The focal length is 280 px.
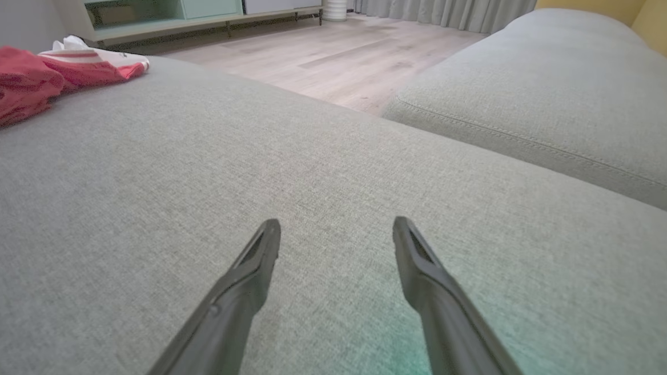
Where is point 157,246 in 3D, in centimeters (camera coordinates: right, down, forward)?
(-8.3, 2.8, 12.9)

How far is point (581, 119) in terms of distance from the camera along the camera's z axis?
36.2 centimetres

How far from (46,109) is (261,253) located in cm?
30.4

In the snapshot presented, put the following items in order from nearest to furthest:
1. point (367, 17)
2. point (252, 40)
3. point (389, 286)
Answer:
point (389, 286) → point (252, 40) → point (367, 17)

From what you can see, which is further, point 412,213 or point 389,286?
point 412,213

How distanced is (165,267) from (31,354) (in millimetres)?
52

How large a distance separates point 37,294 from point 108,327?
4.1 centimetres

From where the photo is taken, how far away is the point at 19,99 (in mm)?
222

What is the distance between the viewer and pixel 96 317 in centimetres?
10.2

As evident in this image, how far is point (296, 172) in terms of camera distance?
7.12 inches

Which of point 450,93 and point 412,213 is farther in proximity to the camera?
point 450,93

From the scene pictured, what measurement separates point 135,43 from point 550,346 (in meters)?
2.584

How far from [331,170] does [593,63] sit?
0.686 m

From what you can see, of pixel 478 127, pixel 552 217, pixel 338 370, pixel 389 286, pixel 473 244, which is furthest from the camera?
pixel 478 127

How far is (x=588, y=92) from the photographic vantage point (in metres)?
0.417

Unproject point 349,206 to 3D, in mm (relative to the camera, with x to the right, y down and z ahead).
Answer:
(9, 11, 156)

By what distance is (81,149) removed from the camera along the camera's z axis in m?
0.197

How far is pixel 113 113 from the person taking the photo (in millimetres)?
246

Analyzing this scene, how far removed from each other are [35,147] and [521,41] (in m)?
0.915

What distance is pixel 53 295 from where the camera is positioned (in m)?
0.109

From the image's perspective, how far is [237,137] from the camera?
0.710ft

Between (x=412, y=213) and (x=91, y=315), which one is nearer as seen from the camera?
(x=91, y=315)

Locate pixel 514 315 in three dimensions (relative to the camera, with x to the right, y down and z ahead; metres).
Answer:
(0.073, 0.051, 0.109)
